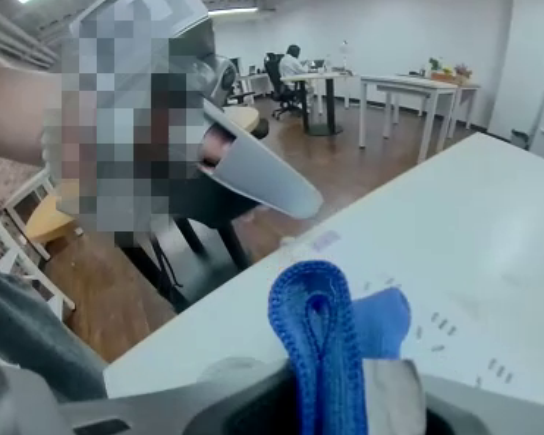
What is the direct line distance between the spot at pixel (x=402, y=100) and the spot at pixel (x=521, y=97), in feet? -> 7
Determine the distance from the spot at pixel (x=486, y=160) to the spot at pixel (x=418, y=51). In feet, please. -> 13
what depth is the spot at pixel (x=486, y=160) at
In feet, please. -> 1
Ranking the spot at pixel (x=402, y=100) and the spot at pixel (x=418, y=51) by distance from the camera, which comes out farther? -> spot at pixel (x=402, y=100)
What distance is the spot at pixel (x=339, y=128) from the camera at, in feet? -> 10
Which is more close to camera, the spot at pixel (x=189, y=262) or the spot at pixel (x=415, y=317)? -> spot at pixel (x=415, y=317)
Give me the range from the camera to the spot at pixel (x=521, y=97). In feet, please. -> 5
